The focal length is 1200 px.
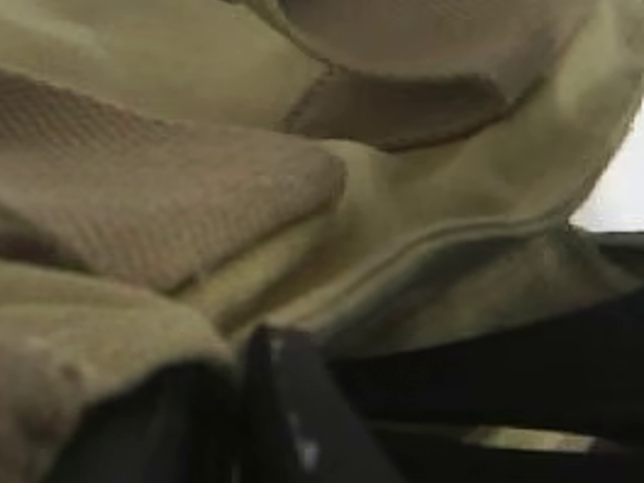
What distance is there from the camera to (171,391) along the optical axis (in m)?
0.10

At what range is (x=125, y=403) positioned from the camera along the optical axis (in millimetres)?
98

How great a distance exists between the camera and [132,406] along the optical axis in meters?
0.10

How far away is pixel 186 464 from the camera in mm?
94

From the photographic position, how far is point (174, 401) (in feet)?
0.33
